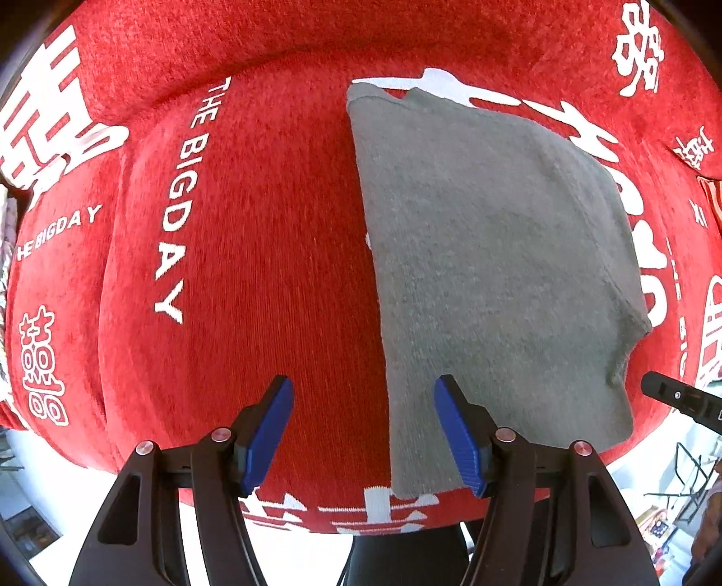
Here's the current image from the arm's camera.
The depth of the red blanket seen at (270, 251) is 180 mm.
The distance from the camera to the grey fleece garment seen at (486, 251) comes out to 136 mm.
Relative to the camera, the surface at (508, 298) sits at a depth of 133 mm.
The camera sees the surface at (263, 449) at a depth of 77 mm.
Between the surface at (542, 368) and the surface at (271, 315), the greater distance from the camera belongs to the surface at (271, 315).
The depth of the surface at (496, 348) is 131 mm.
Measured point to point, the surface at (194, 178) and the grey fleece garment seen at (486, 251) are 234 mm apart.
